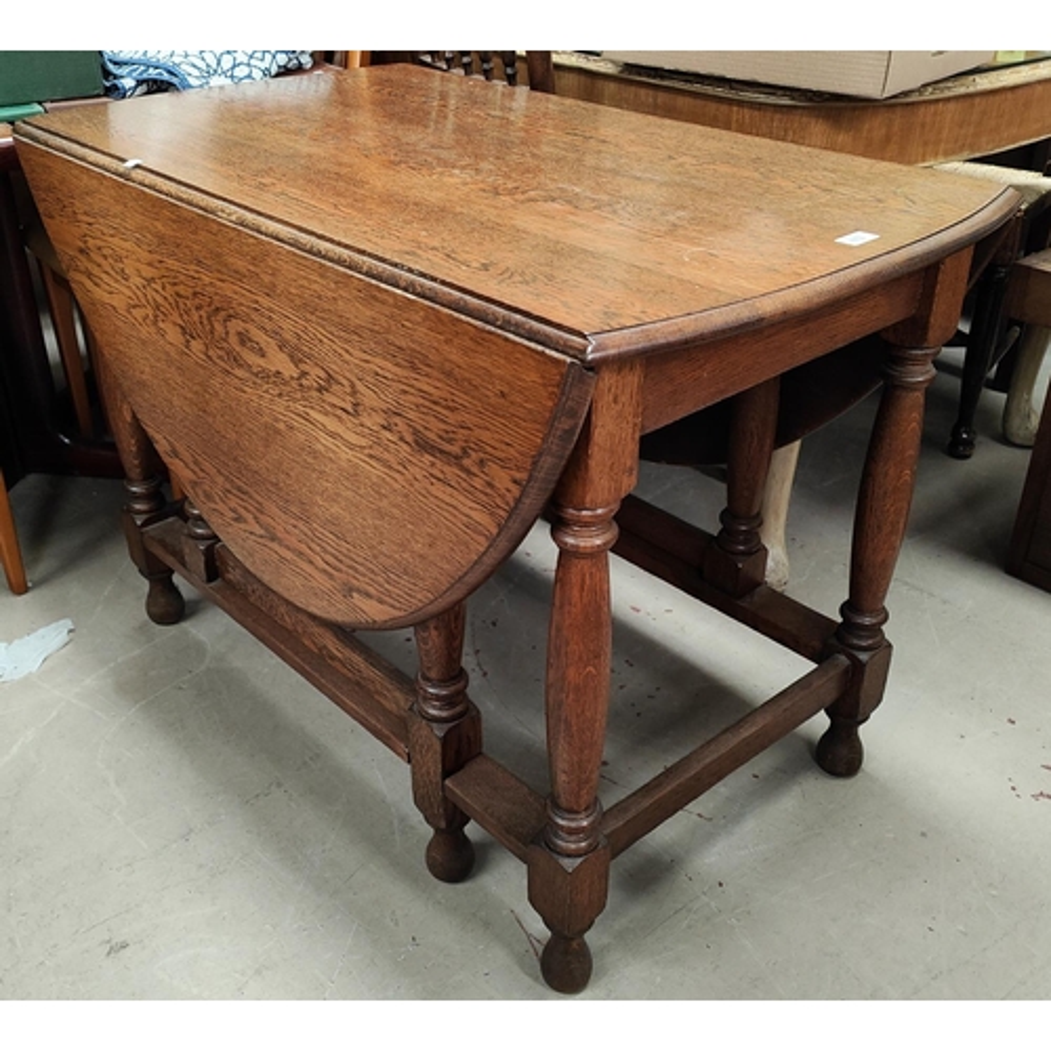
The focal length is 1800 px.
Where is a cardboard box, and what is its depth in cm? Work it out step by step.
Position in the image: (816, 68)
Edge pixels: (602, 55), (988, 59)
Size in pixels = sqrt((988 - 602)^2 + (59 - 55)^2) = 386 px
Real size: about 61.2 cm
Depth = focal length * real size / size in pixels = 1800 * 61.2 / 386 = 285.4 cm
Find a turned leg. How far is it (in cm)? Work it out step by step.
Position in the image: (583, 679)
Edge pixels: (558, 991), (608, 368)
Size in pixels = sqrt((608 - 558)^2 + (991 - 368)^2) = 625 px
Real size: about 70.5 cm
Depth = focal length * real size / size in pixels = 1800 * 70.5 / 625 = 203.0 cm
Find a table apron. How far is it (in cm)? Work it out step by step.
Position in the image: (768, 352)
Edge pixels: (644, 400), (921, 289)
Size in pixels = sqrt((921 - 644)^2 + (400 - 289)^2) = 298 px
Real size: about 33.3 cm
Depth = focal length * real size / size in pixels = 1800 * 33.3 / 298 = 201.1 cm
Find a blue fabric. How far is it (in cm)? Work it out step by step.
Position in the image: (192, 68)
Edge pixels: (104, 74), (312, 62)
Size in pixels = sqrt((312 - 104)^2 + (74 - 62)^2) = 208 px
Real size: about 35.4 cm
Depth = focal length * real size / size in pixels = 1800 * 35.4 / 208 = 306.3 cm
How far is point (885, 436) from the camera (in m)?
2.351
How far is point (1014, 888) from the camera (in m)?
2.387
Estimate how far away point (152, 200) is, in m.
2.233
